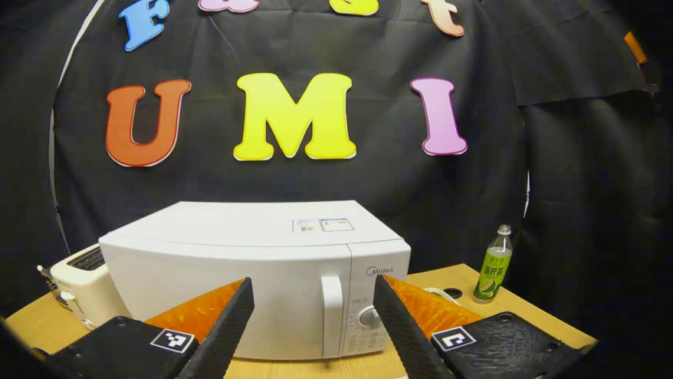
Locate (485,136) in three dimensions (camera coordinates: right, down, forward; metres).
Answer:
(0.526, -0.198, 0.725)

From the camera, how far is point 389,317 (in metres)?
0.118

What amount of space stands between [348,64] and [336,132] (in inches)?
10.23

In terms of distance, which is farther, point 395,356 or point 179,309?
point 395,356

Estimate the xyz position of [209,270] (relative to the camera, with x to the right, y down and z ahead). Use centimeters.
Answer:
(-13.3, 10.1, 22.4)

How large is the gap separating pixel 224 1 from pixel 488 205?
1240 mm

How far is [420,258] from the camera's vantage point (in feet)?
2.379

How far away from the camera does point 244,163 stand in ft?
2.041

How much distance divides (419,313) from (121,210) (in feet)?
2.602

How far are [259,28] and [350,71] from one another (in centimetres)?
34.3

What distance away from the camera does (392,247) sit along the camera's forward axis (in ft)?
0.849

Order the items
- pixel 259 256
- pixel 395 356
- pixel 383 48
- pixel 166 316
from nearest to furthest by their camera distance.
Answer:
pixel 166 316
pixel 259 256
pixel 395 356
pixel 383 48

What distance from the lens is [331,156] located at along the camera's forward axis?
67.3cm

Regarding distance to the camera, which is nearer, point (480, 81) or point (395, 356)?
point (395, 356)

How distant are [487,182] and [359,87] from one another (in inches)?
22.02

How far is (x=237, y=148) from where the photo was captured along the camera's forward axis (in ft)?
2.008

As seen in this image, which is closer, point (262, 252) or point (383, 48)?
point (262, 252)

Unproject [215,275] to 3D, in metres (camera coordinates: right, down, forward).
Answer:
(-0.127, 0.108, 0.226)

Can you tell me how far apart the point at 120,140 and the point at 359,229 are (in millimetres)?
725

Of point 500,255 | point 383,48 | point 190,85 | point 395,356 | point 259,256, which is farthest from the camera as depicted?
point 383,48

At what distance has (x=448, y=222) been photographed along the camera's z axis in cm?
72.8

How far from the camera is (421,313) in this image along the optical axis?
10.0cm

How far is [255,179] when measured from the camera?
2.078 ft
